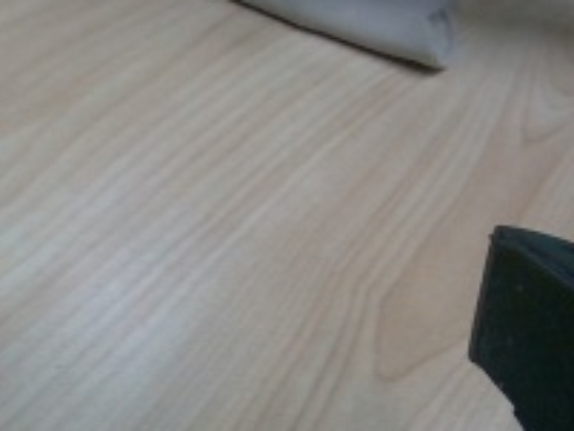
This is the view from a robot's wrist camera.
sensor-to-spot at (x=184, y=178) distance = 19.0 cm.
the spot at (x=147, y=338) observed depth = 14.6 cm.
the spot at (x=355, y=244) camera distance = 18.6 cm.
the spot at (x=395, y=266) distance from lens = 18.3 cm.
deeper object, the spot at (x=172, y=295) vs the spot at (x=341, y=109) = The spot at (x=341, y=109).
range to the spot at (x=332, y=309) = 16.6 cm.
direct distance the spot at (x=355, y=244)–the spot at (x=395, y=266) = 1.3 cm.
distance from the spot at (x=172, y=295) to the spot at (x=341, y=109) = 10.9 cm.
